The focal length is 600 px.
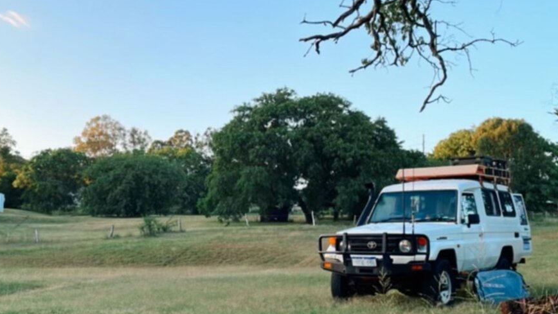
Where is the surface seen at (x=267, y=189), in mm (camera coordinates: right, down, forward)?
(-876, 2370, 44273)

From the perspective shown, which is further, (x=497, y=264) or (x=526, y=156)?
(x=526, y=156)

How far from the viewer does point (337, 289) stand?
10.8 meters

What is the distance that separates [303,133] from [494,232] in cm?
3341

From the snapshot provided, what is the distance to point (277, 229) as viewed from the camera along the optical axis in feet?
121

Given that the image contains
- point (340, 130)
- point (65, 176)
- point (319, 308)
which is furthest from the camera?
point (65, 176)

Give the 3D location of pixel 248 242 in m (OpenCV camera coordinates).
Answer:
(-1.46, 4.08, 28.65)

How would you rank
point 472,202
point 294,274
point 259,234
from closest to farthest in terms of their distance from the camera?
point 472,202 < point 294,274 < point 259,234

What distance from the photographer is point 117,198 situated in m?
63.1

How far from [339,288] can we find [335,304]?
621mm

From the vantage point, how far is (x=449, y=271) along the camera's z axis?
10328 millimetres

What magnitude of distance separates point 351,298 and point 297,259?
46.2 feet

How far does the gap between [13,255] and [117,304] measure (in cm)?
1723

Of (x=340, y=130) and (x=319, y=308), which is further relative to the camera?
(x=340, y=130)

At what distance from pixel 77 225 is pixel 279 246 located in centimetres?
2762

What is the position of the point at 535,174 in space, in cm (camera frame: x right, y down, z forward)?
(2243, 154, 5316)

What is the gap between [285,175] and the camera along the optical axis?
46.2m

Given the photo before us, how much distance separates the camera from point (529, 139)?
176ft

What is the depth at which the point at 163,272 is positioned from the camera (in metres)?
20.6

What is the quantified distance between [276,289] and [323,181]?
33.0 m

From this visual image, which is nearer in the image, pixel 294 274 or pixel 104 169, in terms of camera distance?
pixel 294 274

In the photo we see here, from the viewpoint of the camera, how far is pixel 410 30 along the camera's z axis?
9.59m

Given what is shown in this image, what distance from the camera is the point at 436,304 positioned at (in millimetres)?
9662
